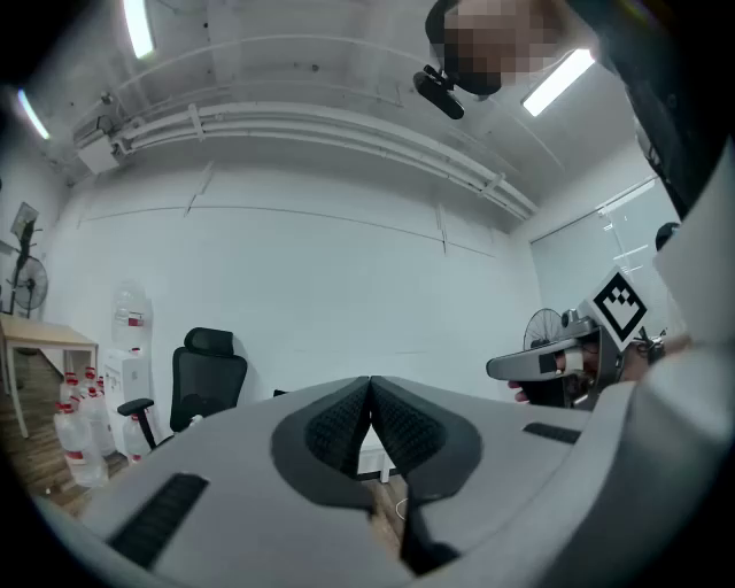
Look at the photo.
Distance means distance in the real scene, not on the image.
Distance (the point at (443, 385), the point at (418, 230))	4.6 ft.
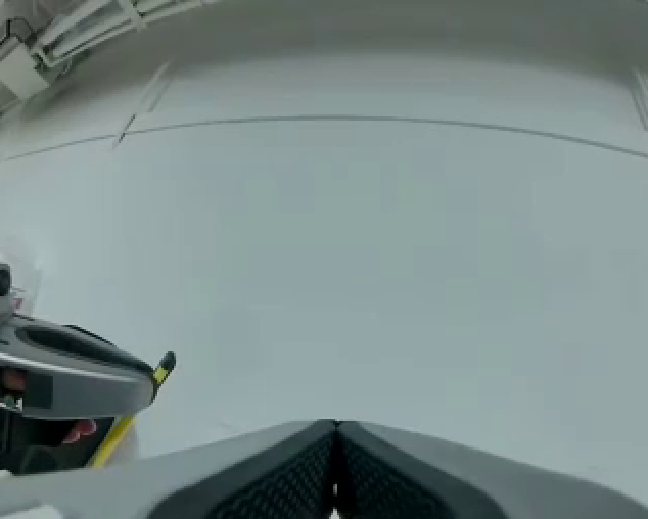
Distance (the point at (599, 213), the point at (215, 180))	4.2 ft.
